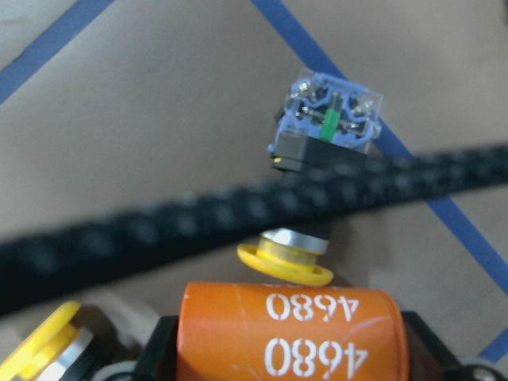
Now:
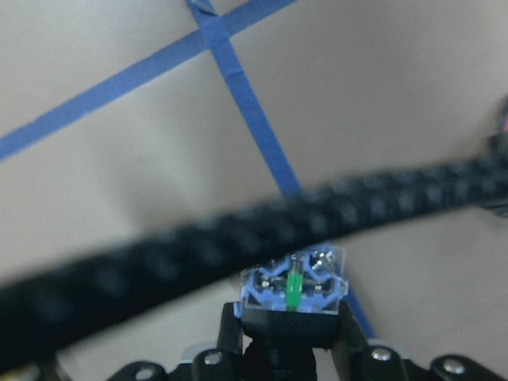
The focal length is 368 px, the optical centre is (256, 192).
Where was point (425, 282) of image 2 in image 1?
[490, 134]
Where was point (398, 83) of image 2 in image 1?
out of view
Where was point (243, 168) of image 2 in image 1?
[263, 54]
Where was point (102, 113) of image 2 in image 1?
[96, 29]
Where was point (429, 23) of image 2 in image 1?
out of view
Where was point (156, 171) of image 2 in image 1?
[170, 79]
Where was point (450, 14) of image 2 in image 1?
out of view
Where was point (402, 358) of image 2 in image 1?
on the gripper
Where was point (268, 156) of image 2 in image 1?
[287, 34]
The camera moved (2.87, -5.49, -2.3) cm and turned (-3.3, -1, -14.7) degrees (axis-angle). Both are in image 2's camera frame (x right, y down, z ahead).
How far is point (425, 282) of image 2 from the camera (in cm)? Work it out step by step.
In image 1: (490, 134)
Lens distortion: small
Without the rotation = (490, 134) rotated by (3.3, 1, 14.7) degrees = (510, 175)
Shift in y = 175 - 282 = -107 px
Pixels from centre = 175 - 192 = -17 px
Depth = (focal length · move down - pixels from centre · move ahead) / shift = (368 · (-5.49) - (-17) · (-2.3)) / (-107) = (-2020.32 - 39.1) / (-107) = -2059.42 / (-107) = 19.2 cm
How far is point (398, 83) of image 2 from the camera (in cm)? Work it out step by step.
In image 1: out of view, so can't triangulate
Depth ≈ 17.6 cm
